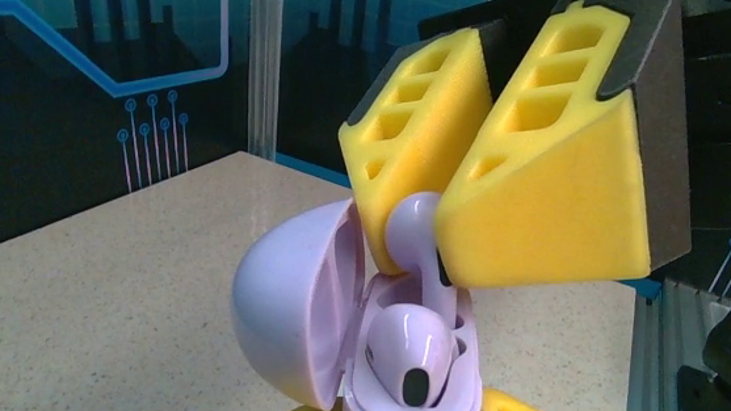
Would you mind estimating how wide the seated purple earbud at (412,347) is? 12 mm
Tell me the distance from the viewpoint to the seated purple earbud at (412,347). 68 mm
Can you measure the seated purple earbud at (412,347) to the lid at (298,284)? 17 mm
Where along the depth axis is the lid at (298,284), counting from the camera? 67 mm
